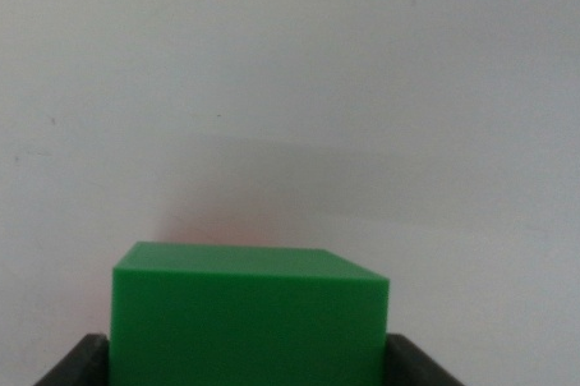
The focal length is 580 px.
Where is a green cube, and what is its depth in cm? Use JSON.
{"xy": [248, 325], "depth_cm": 11.3}
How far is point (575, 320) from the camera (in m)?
0.224
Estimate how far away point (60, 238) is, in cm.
22.2
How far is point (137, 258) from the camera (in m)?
0.135
